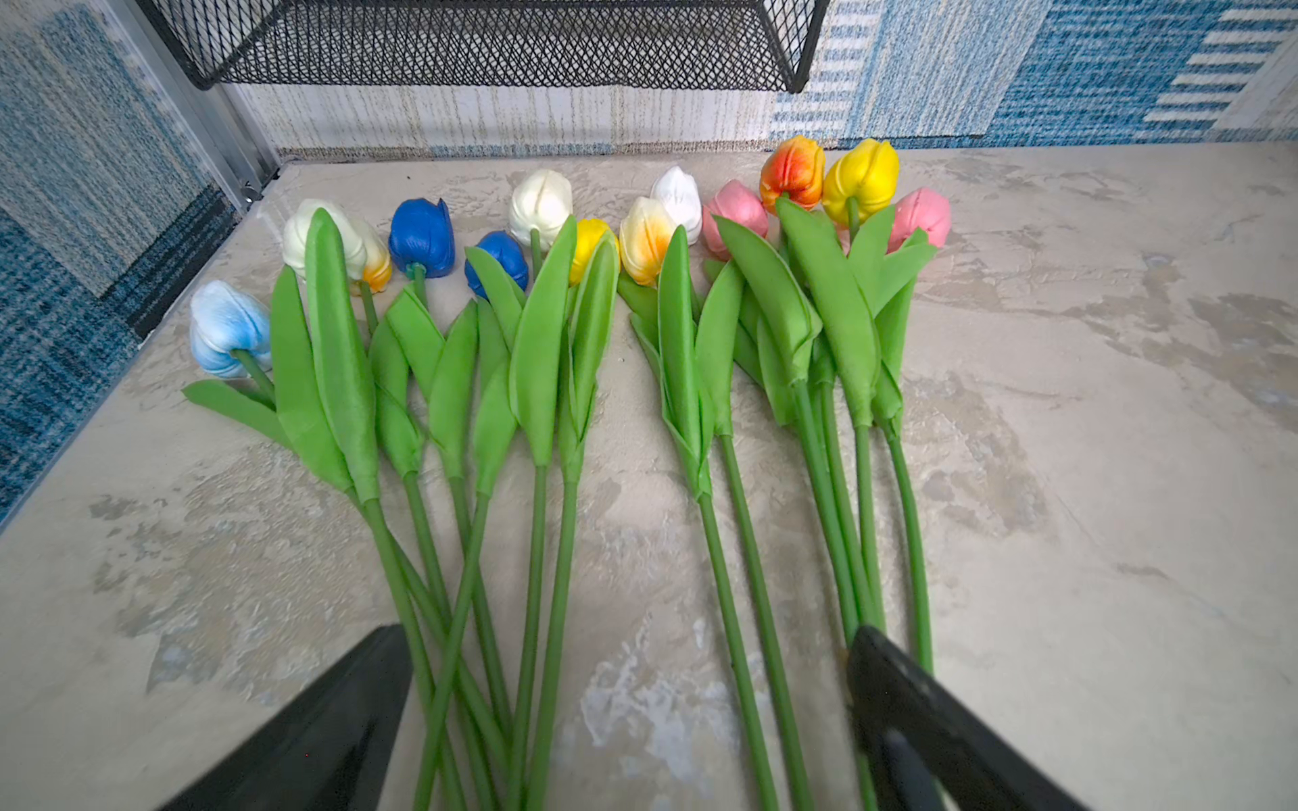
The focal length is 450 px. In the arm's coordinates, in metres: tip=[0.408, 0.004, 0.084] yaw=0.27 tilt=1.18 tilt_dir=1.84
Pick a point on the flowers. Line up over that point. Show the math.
Flowers: at (542, 353)
Spot straight below the gripper: (620, 711)
Offset right in the picture ≈ -0.032 m
Offset up in the picture ≈ 0.117 m
Picture right, in the arm's axes = (cos(yaw), sin(yaw)) = (cos(0.27), sin(0.27)) = (0.964, 0.267)
Picture up, in the arm's axes = (-sin(yaw), cos(yaw)) = (-0.267, 0.964)
Move = offset right · picture right + offset up · picture up = -0.032 · (0.964, 0.267) + 0.117 · (-0.267, 0.964) = (-0.062, 0.104) m
Goal = tip + move = (0.408, 0.004) + (-0.062, 0.104) = (0.346, 0.108) m
Length of the move = √((-0.062)² + 0.104²) = 0.121 m
Lined up to begin with (within 0.02 m)? 0.121 ≥ 0.02, so no
